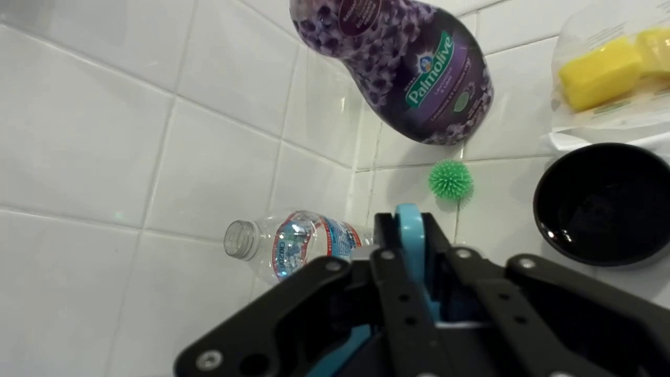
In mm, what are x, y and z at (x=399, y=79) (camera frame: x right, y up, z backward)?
(48, 87, -297)

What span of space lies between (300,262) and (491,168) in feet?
0.66

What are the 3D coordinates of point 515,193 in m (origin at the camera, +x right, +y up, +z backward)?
(0.155, -0.002, -0.334)

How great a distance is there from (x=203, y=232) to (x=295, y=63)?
0.667 feet

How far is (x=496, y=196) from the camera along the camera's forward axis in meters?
0.35

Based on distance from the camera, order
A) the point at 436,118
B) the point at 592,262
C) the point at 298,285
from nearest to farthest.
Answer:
the point at 298,285 < the point at 592,262 < the point at 436,118

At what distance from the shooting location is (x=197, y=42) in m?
0.33

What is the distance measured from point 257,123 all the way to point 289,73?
7.2 centimetres

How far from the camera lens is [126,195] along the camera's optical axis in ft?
0.95

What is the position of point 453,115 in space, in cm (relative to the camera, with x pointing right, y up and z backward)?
(10.5, 6.9, -34.9)

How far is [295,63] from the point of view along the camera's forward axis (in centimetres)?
41.3

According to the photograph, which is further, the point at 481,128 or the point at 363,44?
the point at 481,128

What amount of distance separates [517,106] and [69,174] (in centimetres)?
36.7

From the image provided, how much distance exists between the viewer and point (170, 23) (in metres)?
0.32

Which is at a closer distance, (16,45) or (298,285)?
(298,285)

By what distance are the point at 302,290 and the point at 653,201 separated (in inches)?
10.57

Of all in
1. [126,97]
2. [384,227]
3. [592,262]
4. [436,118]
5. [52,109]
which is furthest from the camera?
[436,118]

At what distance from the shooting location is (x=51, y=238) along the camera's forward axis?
0.26 meters

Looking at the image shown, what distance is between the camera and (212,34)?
0.34m

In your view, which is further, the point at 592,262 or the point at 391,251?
the point at 592,262

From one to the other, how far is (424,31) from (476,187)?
0.500 feet

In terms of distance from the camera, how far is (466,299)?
4.16 inches

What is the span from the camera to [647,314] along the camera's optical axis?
96mm
